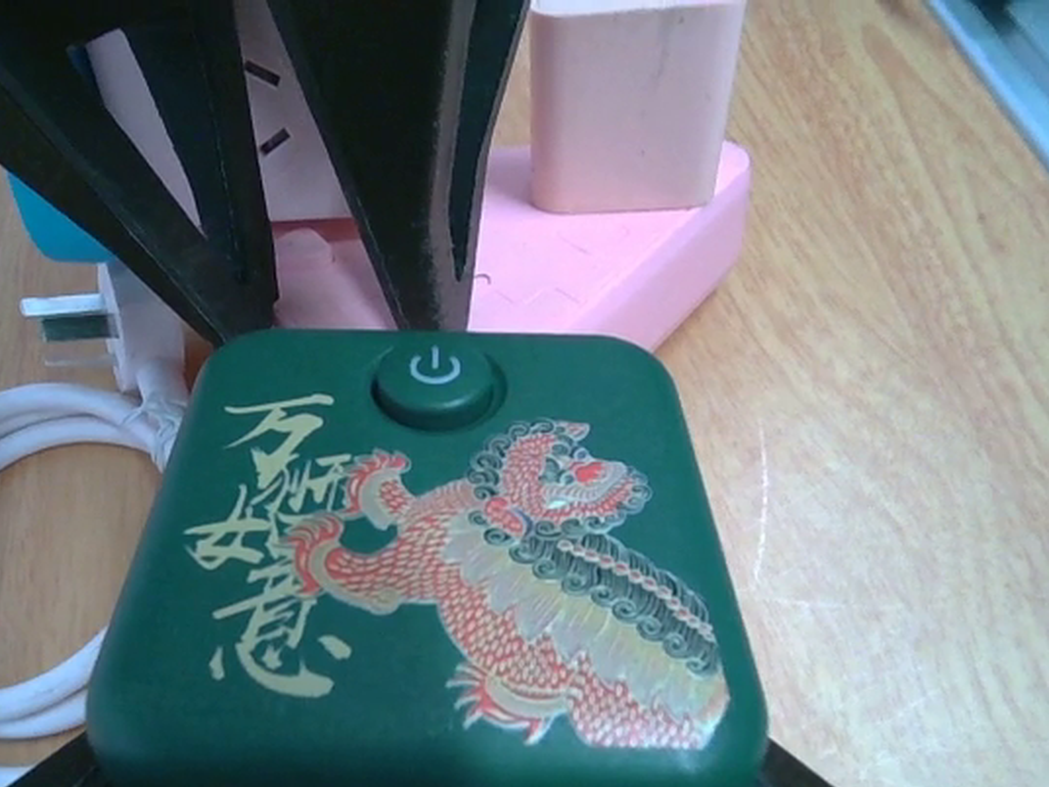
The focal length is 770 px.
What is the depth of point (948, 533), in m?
0.176
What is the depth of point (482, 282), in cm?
16.4
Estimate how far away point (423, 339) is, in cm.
8.7
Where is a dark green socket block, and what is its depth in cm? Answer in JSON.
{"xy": [425, 686], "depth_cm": 6.0}
